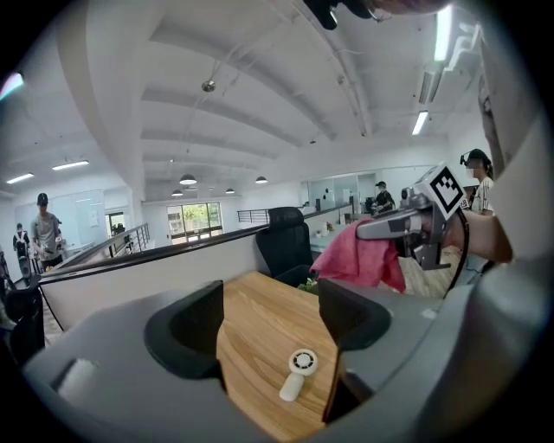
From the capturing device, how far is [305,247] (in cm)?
108.7

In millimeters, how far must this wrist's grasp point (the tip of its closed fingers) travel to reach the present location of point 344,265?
155

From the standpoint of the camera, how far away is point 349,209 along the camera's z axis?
328.8cm

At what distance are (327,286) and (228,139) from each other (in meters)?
5.06

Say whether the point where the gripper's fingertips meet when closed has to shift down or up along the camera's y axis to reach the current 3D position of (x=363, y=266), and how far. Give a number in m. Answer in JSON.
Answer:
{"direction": "down", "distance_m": 0.029}

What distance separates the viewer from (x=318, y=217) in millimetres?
1682

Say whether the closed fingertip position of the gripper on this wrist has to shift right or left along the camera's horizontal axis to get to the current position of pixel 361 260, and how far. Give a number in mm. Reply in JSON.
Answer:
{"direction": "right", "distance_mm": 145}

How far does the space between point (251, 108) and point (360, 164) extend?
3938 millimetres

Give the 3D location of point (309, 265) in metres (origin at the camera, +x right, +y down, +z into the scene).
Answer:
(0.314, 0.391, 1.058)

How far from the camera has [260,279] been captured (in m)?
0.72

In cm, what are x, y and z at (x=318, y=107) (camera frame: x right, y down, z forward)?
(120.3, -296.4, 272.4)

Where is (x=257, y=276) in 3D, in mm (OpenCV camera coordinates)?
(-93, 352, 766)

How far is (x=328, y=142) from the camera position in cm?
441.3

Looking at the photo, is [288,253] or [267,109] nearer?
[288,253]

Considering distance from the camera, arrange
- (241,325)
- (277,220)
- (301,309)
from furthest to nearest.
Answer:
(277,220) > (301,309) > (241,325)

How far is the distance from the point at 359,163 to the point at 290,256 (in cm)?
473.1

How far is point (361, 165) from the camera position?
389.8cm

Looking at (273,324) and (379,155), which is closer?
(273,324)

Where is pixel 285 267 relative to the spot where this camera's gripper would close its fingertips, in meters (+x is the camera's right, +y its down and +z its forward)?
(0.087, 0.312, 0.839)

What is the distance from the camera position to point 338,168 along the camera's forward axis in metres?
4.36

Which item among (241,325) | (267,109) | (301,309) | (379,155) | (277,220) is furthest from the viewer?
(379,155)

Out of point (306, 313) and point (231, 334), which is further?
point (306, 313)

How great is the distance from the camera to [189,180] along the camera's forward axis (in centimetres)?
337.1

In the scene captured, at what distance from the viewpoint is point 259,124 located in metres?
3.41

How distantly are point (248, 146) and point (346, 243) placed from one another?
17.881 ft

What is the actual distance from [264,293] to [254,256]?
336mm

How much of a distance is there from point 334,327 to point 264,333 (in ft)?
1.48
